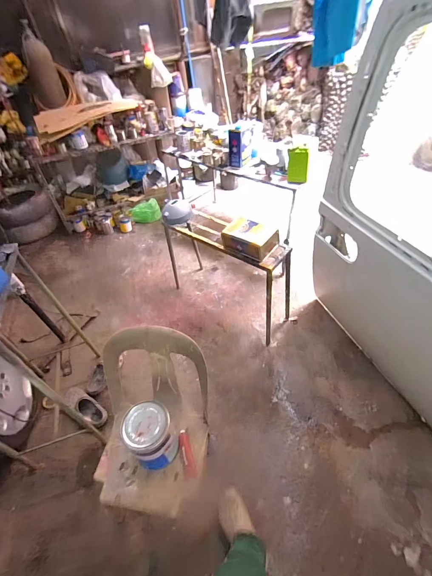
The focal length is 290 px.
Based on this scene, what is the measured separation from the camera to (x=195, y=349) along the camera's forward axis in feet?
3.149

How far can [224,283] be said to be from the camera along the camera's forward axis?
212.9cm

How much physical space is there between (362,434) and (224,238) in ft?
3.784

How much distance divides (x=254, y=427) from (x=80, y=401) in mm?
902

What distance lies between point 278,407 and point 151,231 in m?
1.853

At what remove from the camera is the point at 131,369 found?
1759 mm

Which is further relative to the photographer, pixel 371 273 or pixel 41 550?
pixel 371 273

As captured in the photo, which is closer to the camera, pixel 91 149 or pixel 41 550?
pixel 41 550

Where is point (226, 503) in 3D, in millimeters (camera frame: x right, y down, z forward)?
(41, 848, 1144)

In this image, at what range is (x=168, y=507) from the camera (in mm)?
948

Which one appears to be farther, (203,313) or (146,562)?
(203,313)

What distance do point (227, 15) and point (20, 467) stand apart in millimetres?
2601

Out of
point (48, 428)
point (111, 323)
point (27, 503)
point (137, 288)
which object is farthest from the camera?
point (137, 288)

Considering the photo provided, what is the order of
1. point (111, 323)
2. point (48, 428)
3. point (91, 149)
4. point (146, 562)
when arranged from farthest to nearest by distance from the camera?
point (91, 149) → point (111, 323) → point (48, 428) → point (146, 562)

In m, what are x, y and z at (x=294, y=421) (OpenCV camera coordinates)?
(0.391, 0.665, 1.447)

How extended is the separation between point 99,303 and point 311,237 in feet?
4.971

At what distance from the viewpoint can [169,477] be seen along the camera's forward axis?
100.9cm

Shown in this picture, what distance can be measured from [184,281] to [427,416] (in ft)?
5.696

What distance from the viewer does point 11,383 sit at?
1472 mm

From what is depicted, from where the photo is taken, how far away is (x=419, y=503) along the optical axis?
1.192 m

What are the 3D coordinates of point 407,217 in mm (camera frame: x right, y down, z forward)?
(901, -332, 1368)

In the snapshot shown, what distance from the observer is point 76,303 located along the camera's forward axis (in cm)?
208.3

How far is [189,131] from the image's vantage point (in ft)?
6.900
